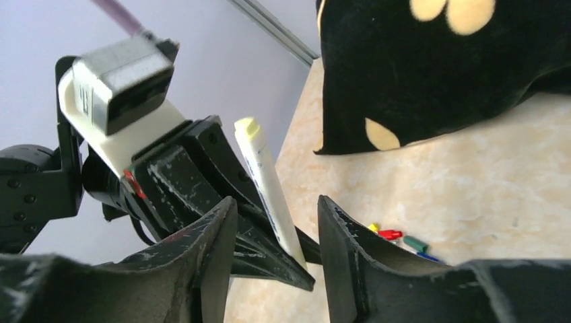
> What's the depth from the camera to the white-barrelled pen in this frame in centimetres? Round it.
13 centimeters.
